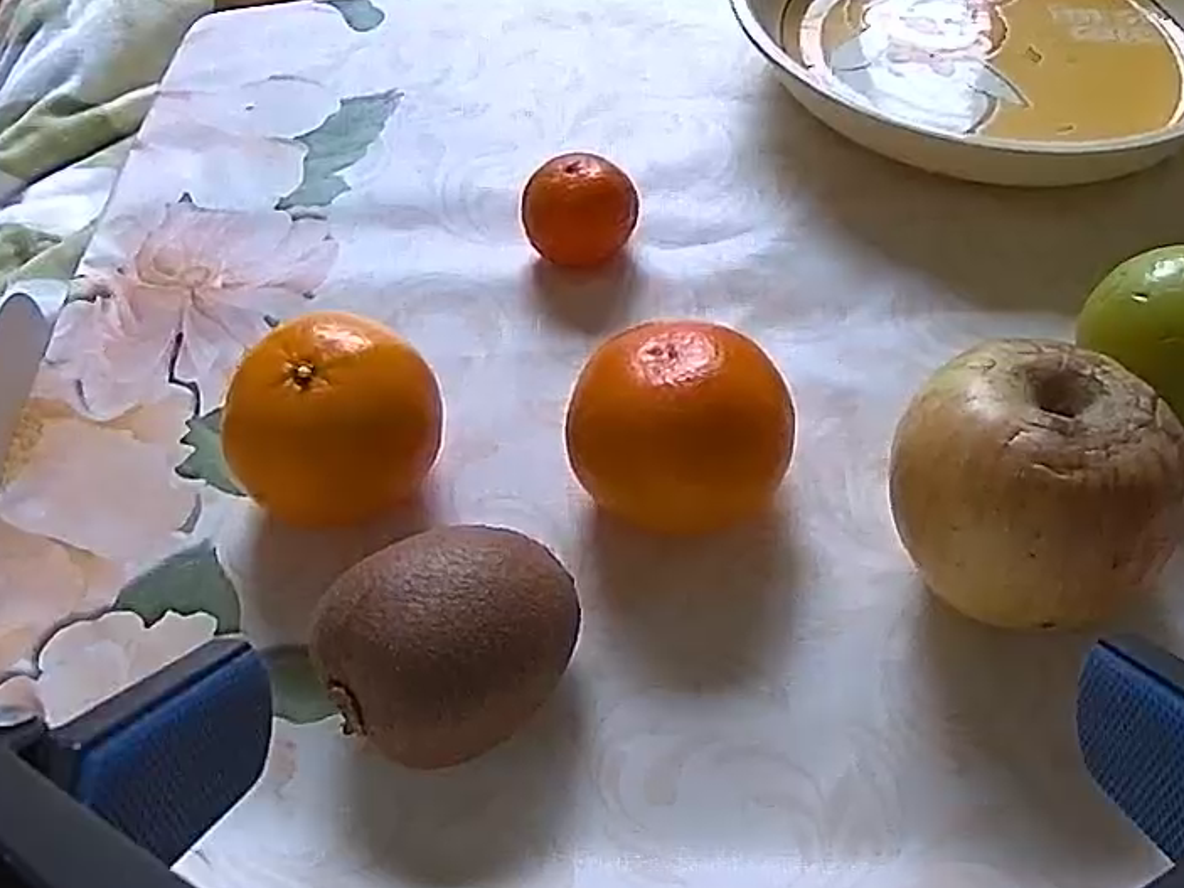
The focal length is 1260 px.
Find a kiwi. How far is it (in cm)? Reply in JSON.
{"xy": [443, 634], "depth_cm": 26.6}
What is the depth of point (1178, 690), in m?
0.117
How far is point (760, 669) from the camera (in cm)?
29.7
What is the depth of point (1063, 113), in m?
0.426
